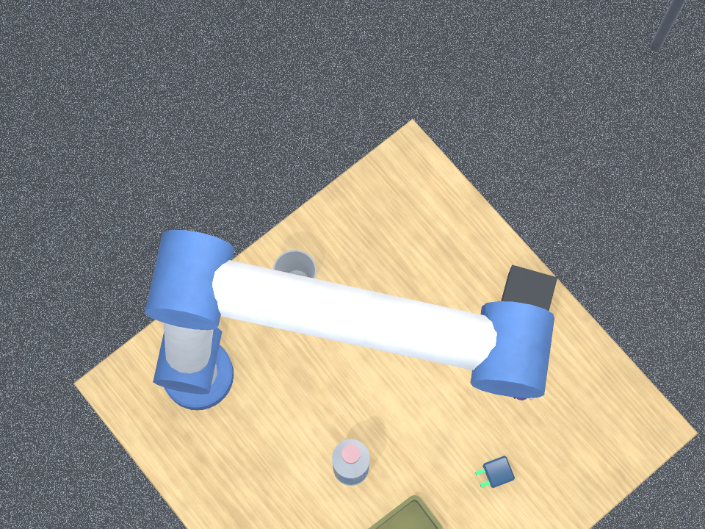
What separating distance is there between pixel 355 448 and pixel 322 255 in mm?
414

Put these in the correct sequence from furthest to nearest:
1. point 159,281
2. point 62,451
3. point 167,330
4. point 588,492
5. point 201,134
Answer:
1. point 201,134
2. point 62,451
3. point 588,492
4. point 167,330
5. point 159,281

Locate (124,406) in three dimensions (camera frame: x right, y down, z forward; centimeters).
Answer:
(-39.5, 24.6, 224.9)

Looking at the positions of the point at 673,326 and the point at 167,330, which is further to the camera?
the point at 673,326

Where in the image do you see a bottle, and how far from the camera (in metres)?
[350,462], 2.047 metres

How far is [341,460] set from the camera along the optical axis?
2.075m

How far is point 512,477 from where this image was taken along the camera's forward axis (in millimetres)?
2199

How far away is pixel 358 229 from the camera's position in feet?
7.674

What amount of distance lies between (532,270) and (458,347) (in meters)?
0.676

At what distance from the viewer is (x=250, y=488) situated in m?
2.210

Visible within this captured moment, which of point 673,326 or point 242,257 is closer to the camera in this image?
point 242,257

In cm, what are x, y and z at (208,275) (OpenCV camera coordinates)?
(-17.6, 1.4, 159.1)

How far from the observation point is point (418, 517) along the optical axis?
219.4 centimetres

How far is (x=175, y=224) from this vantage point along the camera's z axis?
124.50 inches

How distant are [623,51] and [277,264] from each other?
4.703 feet

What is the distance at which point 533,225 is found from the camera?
3162 mm

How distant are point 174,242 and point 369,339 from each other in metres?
0.269

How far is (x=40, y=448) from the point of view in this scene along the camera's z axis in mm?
3010
